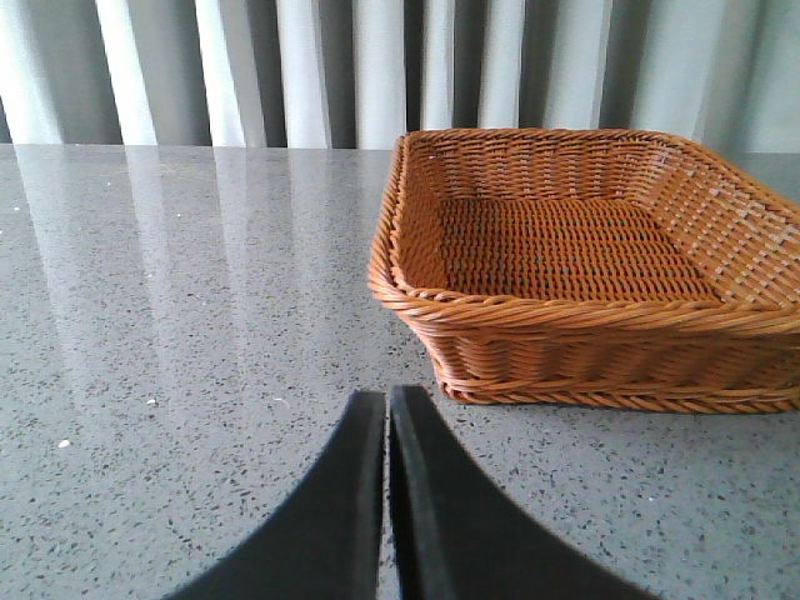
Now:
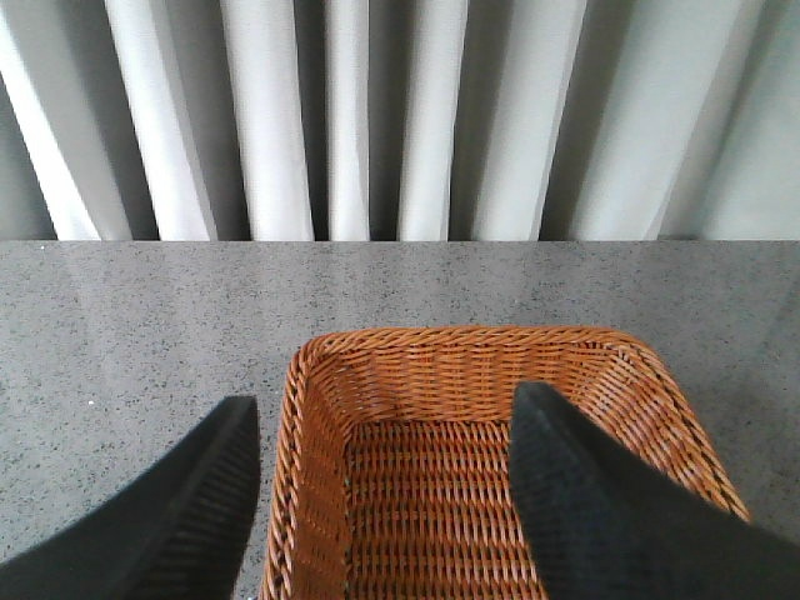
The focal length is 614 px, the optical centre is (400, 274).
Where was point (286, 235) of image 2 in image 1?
[386, 139]
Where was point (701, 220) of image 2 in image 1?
[739, 141]
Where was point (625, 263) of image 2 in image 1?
hidden
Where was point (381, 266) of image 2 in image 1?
hidden
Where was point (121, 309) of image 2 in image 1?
[261, 167]
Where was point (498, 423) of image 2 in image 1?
[556, 200]
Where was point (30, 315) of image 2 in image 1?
[195, 167]
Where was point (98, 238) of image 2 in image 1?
[242, 137]
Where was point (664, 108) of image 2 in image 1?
[693, 20]
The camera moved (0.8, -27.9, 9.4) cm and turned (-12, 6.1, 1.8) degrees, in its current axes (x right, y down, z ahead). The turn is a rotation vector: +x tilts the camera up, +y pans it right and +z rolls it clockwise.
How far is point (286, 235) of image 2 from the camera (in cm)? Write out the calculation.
Match in image 1: (386, 139)
Lens distortion: small
Corrected for the turn = (386, 139) rotated by (12, -6.1, -1.8) degrees = (310, -5)
Parallax in y = -5 - 235 = -240 px
Pixels from centre = -5 - 274 = -279 px
Depth = (focal length * move down - pixels from centre * move ahead) / parallax = (614 * (-27.9) - (-279) * 9.4) / (-240) = (-17130.6 - (-2622.6)) / (-240) = -14508 / (-240) = 60.5 cm
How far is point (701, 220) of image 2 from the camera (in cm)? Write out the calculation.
Match in image 1: (739, 141)
Lens distortion: small
Corrected for the turn = (739, 141) rotated by (12, -6.1, -1.8) degrees = (672, -1)
Parallax in y = -1 - 220 = -221 px
Pixels from centre = -1 - 274 = -275 px
Depth = (focal length * move down - pixels from centre * move ahead) / parallax = (614 * (-27.9) - (-275) * 9.4) / (-221) = (-17130.6 - (-2585)) / (-221) = -14545.6 / (-221) = 65.8 cm
